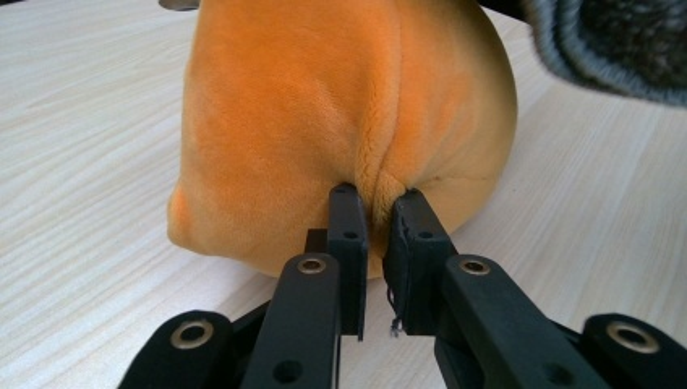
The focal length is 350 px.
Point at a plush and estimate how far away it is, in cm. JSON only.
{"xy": [323, 106], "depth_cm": 11.2}
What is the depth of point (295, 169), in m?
0.102
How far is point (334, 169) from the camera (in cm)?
10.2
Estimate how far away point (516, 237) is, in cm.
19.4
